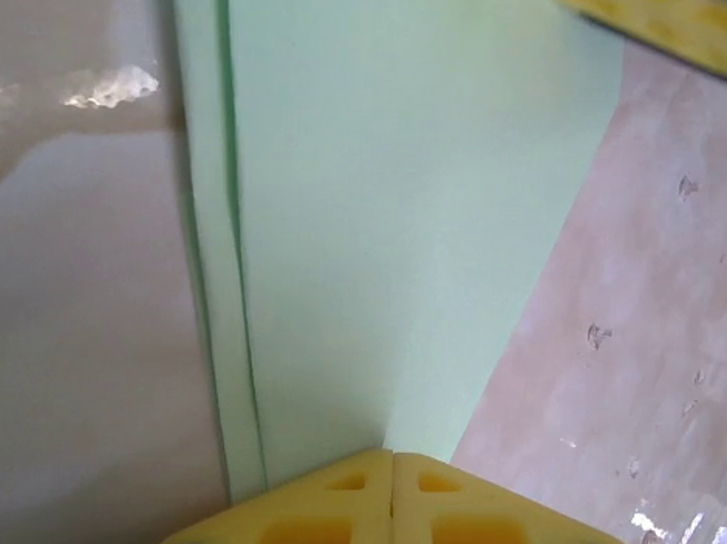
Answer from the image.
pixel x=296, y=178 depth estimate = 7.5 cm
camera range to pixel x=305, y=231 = 7.7 cm
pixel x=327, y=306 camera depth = 8.2 cm
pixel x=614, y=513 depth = 16.6 cm
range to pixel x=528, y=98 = 10.3 cm
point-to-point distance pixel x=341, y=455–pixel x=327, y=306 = 2.4 cm
